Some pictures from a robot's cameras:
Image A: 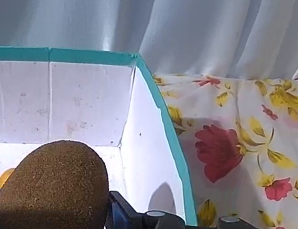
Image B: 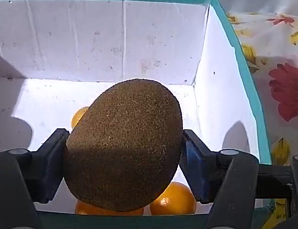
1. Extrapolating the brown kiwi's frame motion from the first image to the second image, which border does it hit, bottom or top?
top
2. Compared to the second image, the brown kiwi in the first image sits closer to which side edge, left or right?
left
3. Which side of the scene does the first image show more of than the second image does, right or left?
right
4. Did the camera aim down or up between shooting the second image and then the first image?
up
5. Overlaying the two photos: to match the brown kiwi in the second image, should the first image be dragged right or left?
right
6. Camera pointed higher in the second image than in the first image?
no
